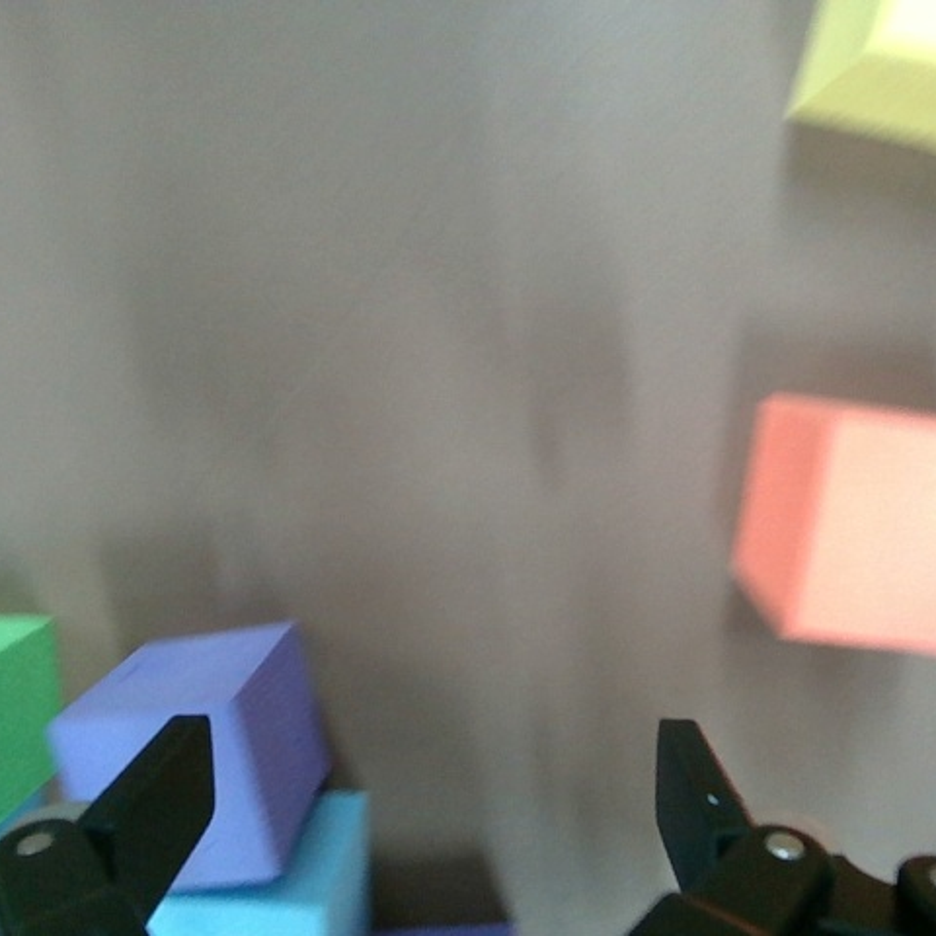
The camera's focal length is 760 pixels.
### If the purple block at (x=234, y=677) and the pink block at (x=901, y=531) traded places, would the purple block at (x=234, y=677) then be on the left or right of the pink block at (x=901, y=531) in the photo?
right

### From the camera's view, to which side is the gripper displaced from the pink block at (x=901, y=531), right or left?
left

### Trimming the picture strip by strip from its bottom, does the purple block at (x=234, y=677) survive longer than the light blue block at (x=322, y=896)?
yes

### If this image were spun half a turn, would the gripper appear right of the purple block at (x=234, y=677)?
no

